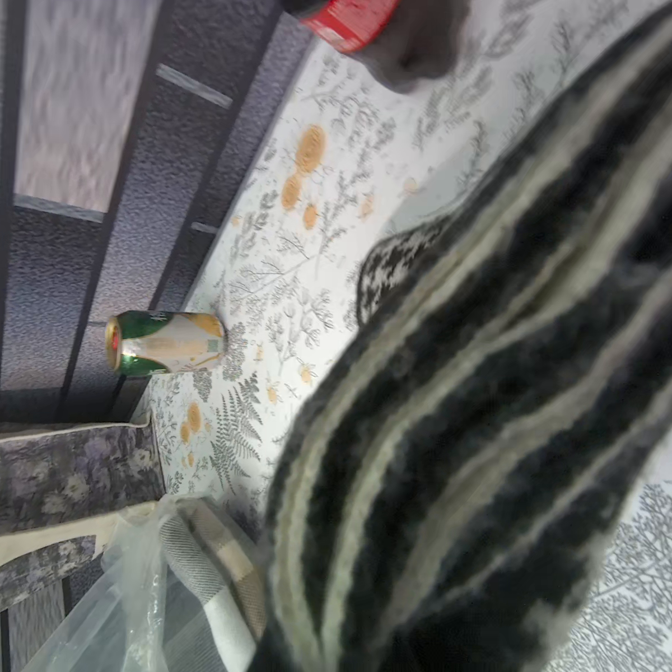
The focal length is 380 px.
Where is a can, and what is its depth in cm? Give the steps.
Location: (153, 341)
Opposite edges: (164, 312), (164, 372)
Size in pixels = 372 - 312 = 60 px
Actual size ≈ 6.1 cm
Depth = focal length · actual size / size in pixels = 380 · 6.1 / 60 = 38.6 cm
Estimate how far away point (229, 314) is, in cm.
45.1
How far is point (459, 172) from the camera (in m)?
0.24
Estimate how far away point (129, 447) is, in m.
0.62
